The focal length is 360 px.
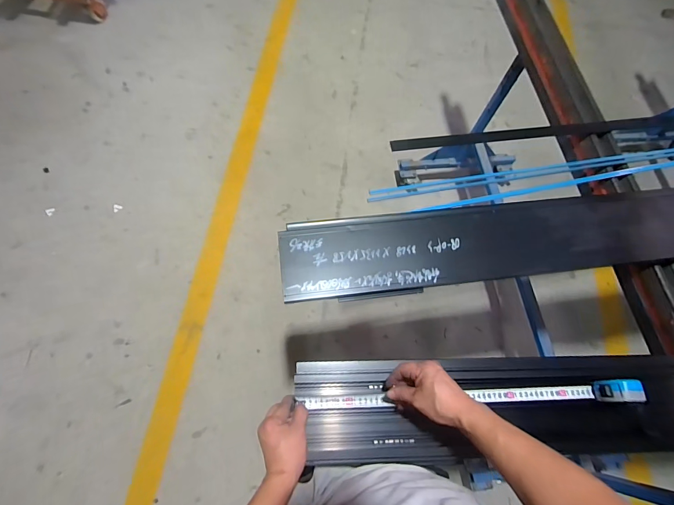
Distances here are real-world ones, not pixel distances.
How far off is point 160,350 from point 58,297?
555 millimetres

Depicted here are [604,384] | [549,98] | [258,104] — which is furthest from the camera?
[258,104]

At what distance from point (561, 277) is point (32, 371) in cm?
239.3

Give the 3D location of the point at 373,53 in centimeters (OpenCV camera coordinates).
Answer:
(23.5, -126.9, 228.6)

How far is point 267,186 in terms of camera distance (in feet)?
6.059

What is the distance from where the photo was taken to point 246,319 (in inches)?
62.24

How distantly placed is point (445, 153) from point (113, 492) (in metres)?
2.019

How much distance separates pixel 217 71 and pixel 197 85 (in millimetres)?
155

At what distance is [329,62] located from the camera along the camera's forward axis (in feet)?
7.372

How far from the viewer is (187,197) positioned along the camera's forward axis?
1785 mm

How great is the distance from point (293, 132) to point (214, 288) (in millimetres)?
987

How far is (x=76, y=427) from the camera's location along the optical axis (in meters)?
1.425

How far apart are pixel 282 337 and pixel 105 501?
2.856 feet

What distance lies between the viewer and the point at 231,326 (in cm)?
156.8

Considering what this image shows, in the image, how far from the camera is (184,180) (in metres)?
1.835

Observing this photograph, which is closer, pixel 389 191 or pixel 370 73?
pixel 389 191

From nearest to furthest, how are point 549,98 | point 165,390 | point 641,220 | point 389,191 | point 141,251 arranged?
point 641,220
point 549,98
point 165,390
point 141,251
point 389,191

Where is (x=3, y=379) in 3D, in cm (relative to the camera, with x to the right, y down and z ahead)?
(-135.1, 51.5, 145.2)

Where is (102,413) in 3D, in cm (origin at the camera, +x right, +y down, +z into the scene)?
(-94.1, 64.7, 144.3)

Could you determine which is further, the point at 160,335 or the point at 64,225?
the point at 64,225

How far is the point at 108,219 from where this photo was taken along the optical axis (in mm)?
1744

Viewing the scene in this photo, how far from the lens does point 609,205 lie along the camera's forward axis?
34.53 inches

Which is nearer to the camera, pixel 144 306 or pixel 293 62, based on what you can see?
pixel 144 306
